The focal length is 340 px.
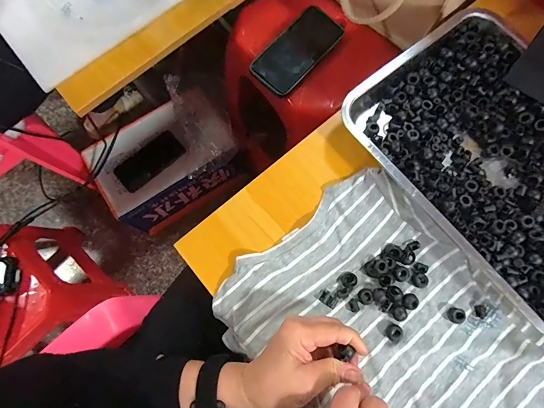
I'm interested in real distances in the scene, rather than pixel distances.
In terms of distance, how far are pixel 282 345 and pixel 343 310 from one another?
0.100 m

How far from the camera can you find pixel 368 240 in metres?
0.394

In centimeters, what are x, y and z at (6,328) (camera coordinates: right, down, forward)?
(-49.8, 23.3, 63.1)

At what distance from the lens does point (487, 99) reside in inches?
16.72

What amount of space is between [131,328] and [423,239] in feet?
1.254

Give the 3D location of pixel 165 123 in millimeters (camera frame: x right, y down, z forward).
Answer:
(-269, -202, 845)

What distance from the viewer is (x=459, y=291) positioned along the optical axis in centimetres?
38.0

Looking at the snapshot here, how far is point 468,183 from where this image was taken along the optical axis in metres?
0.389

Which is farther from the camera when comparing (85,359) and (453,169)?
(453,169)

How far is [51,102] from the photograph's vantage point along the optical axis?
1.086 meters

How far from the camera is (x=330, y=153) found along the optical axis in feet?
1.425

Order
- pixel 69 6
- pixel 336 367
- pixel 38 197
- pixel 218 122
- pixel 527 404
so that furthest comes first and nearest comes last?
pixel 38 197
pixel 218 122
pixel 69 6
pixel 527 404
pixel 336 367

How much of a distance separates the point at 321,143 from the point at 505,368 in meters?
0.323

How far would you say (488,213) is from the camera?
0.383 metres

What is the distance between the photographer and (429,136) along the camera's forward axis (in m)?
0.411

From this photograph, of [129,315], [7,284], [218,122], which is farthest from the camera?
[218,122]

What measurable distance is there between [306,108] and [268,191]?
0.654 feet

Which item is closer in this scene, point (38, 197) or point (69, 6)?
point (69, 6)

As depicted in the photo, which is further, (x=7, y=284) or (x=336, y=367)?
(x=7, y=284)

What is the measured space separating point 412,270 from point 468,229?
7.4 centimetres

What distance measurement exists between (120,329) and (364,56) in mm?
556

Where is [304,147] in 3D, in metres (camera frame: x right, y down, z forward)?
(0.041, -0.073, 0.431)

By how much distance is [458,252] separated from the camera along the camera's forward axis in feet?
1.270
